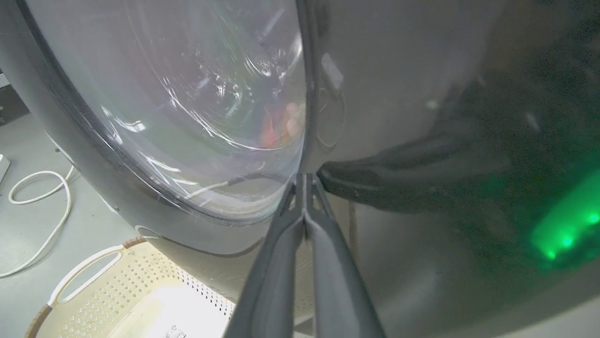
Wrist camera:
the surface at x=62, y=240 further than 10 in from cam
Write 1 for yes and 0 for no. 1
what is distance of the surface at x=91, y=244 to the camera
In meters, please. Roughly 0.513 m from the viewpoint.
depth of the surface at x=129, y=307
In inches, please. It's 16.2 in away.
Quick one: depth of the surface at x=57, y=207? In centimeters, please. Maybe 56.1 cm.
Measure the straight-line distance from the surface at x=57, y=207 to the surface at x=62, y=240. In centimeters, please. 11.1 cm or so.
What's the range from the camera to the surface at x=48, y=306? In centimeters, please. 28.6 cm from the camera.
